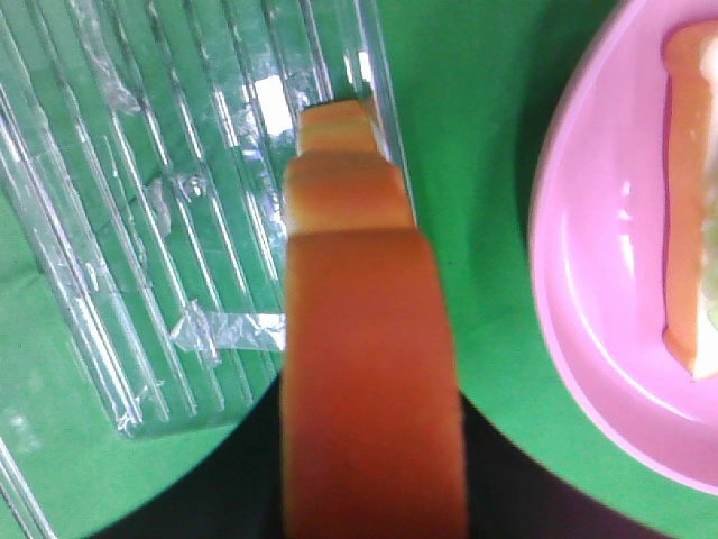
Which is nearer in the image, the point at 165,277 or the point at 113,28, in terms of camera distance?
the point at 113,28

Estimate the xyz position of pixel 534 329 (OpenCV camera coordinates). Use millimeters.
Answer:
(65, 31, 203)

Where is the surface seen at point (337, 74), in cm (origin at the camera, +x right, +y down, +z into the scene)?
(-0.6, -5.2, 17.0)

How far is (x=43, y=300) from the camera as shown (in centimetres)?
19.8

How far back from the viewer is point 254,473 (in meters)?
0.073

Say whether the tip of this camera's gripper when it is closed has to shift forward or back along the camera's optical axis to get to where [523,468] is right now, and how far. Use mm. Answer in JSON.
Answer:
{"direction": "back", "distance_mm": 47}

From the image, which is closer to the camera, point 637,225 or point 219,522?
point 219,522

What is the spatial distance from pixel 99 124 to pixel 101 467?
138 mm

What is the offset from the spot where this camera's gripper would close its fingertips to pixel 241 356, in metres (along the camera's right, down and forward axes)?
(-0.042, 0.010, 0.084)

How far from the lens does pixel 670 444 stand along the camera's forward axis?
7.58 inches

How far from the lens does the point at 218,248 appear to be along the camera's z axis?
19.0 centimetres

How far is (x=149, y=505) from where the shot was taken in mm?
66

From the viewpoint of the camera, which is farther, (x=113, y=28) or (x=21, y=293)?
(x=21, y=293)

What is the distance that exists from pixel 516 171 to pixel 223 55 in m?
0.099

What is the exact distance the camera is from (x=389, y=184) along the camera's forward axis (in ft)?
0.267

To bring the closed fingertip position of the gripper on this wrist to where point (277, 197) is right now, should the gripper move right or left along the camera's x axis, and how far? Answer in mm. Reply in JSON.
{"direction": "left", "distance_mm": 26}

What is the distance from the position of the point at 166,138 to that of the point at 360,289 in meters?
0.135

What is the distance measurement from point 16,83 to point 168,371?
10.8 cm

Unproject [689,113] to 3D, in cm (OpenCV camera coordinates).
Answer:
(9.5, -3.7, 15.9)

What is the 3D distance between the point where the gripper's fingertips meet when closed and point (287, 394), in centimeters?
6.1

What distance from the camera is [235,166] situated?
18.0cm

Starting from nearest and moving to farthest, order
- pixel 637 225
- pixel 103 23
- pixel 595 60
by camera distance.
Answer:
pixel 595 60 → pixel 103 23 → pixel 637 225

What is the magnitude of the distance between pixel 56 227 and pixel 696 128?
201 mm

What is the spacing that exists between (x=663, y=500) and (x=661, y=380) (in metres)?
0.068

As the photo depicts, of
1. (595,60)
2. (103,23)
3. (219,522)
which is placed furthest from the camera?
(103,23)

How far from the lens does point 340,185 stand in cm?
8.2

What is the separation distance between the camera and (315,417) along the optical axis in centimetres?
6.0
